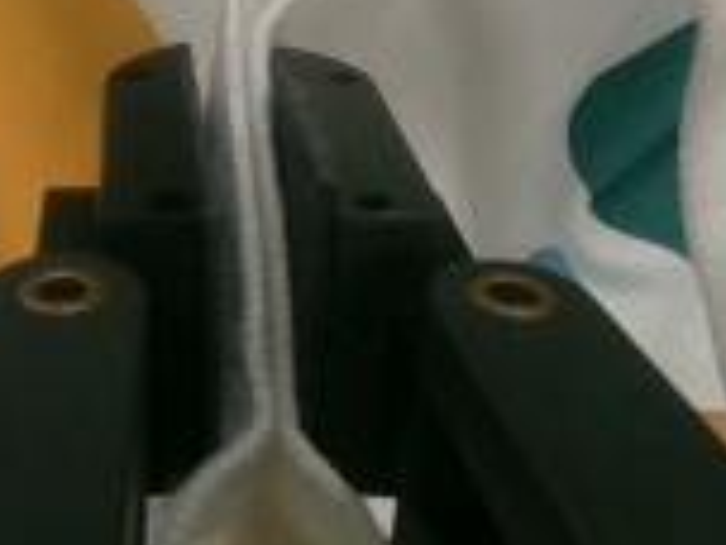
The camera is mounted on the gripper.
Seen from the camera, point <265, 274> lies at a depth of 92 mm.
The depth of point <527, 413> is 69 mm.
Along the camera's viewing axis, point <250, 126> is 100 mm out.
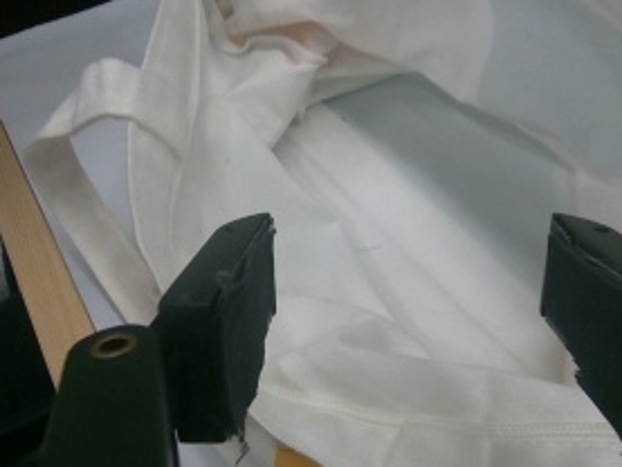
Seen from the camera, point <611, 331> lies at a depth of 75 mm.
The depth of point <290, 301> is 198 mm.
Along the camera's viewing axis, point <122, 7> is 463 mm out.
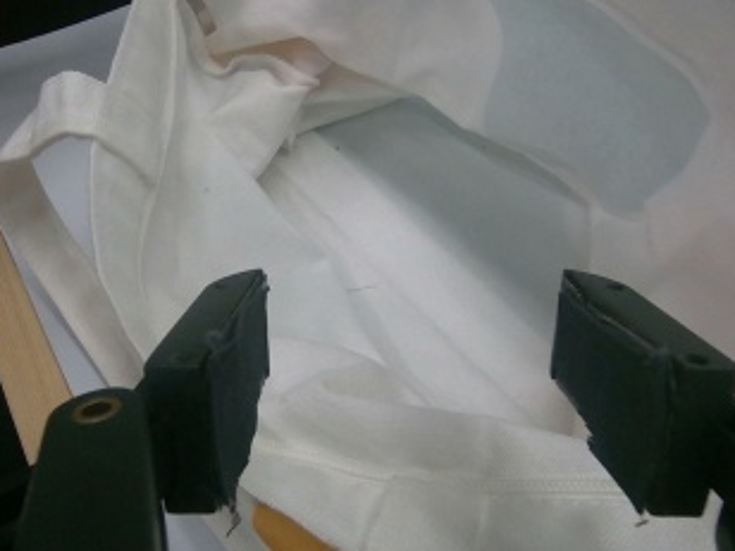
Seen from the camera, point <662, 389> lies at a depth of 70 mm.
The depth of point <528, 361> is 227 mm.
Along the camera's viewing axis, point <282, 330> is 210 mm out.
